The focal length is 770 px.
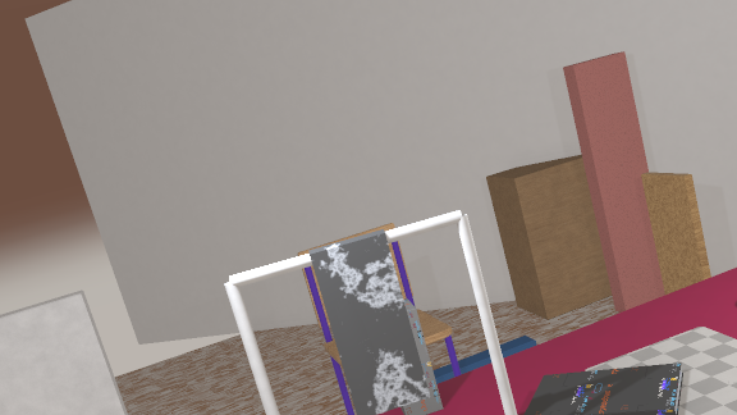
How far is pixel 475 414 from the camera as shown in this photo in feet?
4.409

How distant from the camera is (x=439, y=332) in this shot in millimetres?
2915

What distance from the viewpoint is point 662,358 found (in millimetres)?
1339

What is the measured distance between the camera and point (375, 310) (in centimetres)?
106.7

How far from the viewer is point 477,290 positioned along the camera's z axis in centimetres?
108.5

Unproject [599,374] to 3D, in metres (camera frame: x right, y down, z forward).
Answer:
(0.401, 0.290, 1.301)

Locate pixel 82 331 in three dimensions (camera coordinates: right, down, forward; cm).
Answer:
(-94.0, 41.0, 265.1)

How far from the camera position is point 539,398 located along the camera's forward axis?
1276mm

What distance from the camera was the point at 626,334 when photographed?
1.498 meters

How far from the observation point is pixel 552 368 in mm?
1443

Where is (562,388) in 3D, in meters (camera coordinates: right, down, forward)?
(0.332, 0.310, 1.289)

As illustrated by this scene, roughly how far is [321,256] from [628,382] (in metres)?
0.573

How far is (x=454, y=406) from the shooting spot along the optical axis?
1.401 meters
